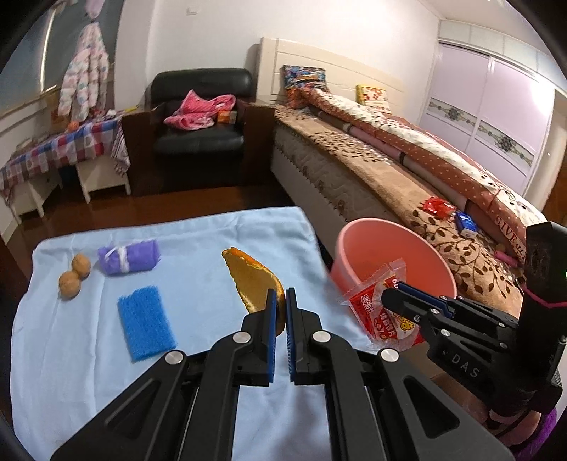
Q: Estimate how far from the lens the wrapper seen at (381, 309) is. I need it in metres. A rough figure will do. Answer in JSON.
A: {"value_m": 0.17}
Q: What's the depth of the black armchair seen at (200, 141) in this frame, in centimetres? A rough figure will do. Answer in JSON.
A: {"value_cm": 112}
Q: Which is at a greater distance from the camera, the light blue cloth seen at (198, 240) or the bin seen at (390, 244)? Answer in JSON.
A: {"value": "bin"}
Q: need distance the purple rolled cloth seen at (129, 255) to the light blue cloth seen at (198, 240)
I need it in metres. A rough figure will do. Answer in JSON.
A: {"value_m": 0.11}
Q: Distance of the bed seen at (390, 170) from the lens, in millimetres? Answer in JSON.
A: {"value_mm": 675}
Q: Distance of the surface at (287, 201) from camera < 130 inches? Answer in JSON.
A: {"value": true}
